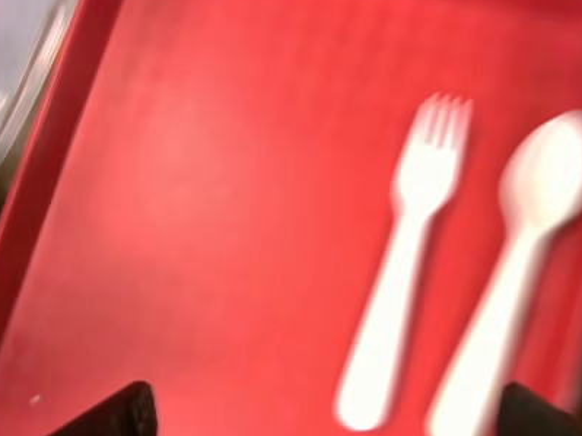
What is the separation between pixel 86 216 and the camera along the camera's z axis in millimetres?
276

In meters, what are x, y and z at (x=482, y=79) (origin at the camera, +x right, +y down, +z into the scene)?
(0.096, -0.069, 0.231)

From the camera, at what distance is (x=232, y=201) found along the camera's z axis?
0.26 metres

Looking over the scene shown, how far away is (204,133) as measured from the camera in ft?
0.87

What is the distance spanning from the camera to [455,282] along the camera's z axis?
0.22m

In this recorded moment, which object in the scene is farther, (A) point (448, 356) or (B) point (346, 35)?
(B) point (346, 35)

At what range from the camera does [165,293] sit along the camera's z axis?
10.10 inches

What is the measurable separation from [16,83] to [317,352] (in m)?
0.24

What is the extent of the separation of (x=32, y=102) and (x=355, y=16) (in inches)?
7.71

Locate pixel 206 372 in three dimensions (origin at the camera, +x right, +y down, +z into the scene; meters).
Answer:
(-0.043, 0.080, 0.244)

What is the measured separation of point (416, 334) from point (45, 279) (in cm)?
20.7

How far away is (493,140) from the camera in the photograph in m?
0.23

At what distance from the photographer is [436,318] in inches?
8.64

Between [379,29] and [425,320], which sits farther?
[379,29]

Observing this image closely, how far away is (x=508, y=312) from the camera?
20.4 cm

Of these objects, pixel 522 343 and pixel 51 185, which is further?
pixel 51 185

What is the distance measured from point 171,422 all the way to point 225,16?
22.2 centimetres

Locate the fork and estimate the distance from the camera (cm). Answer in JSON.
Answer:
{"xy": [403, 269], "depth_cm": 22.1}
